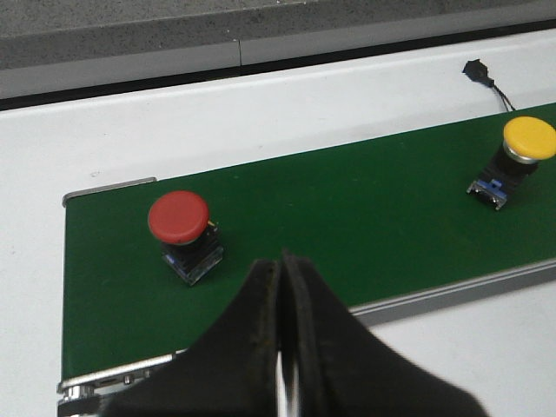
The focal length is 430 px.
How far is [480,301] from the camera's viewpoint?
0.396 meters

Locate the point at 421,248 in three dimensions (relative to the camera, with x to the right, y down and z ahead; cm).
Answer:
(11.4, 4.6, 34.4)

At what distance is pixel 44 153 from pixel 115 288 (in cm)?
23.2

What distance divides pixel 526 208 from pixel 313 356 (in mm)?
362

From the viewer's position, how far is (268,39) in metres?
0.515

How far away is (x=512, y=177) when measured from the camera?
0.344 metres

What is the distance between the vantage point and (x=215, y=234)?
1.018ft

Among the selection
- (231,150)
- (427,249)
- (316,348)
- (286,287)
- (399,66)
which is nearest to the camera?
(316,348)

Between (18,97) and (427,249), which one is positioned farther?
(18,97)

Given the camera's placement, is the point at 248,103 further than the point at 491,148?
Yes

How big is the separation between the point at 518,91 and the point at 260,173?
369 mm

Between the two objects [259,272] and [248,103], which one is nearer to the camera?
[259,272]

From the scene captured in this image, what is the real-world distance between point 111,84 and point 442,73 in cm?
41.6

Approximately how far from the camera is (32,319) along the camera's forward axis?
37.9cm

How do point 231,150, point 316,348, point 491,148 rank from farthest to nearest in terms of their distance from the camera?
point 231,150 > point 491,148 > point 316,348

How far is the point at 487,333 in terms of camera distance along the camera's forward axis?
38.1 cm

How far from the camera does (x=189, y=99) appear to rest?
52.4cm

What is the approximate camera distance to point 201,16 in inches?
18.27

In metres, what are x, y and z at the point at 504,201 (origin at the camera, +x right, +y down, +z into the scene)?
(0.184, 0.008, 0.352)

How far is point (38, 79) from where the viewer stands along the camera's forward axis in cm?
49.1

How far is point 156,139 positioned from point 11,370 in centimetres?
25.9

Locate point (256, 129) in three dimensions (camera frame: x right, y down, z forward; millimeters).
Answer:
(-26, -73, 501)
